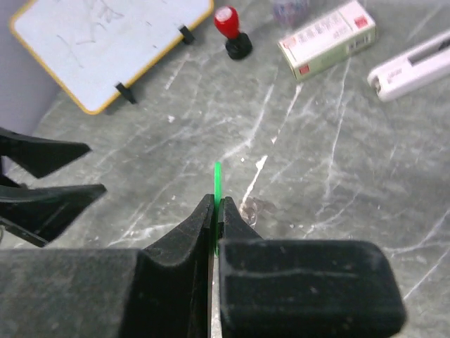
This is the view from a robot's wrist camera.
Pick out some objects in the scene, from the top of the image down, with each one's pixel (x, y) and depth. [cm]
1. small cardboard box: [340, 33]; 35.2 cm
2. whiteboard with yellow frame: [88, 47]; 47.5 cm
3. small transparent object: [249, 210]; 35.3 cm

